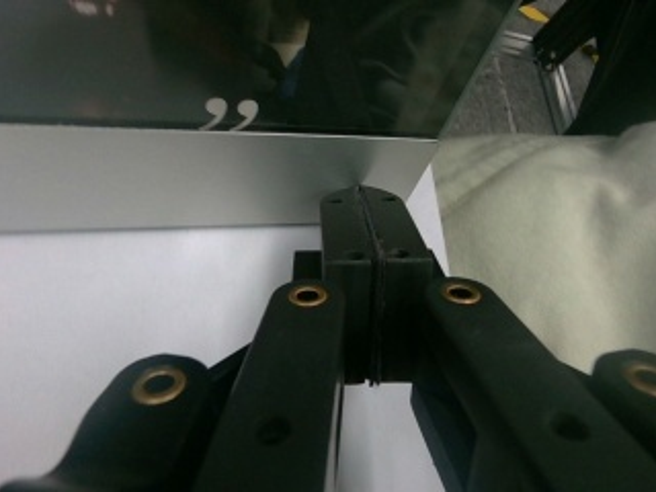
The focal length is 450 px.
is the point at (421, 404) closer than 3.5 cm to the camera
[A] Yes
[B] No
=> B
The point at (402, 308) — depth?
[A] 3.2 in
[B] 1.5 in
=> A
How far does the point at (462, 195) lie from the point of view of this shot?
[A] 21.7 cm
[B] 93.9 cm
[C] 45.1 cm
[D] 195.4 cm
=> A
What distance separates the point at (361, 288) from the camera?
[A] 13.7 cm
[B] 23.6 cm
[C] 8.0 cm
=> C
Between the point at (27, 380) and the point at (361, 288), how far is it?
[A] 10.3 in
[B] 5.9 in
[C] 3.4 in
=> C
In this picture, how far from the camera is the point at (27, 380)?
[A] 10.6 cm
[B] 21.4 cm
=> A
